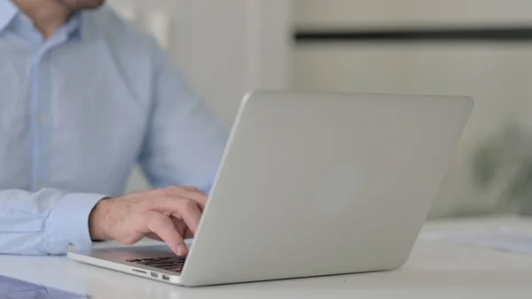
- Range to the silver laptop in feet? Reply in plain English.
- Maybe 4.8 feet.
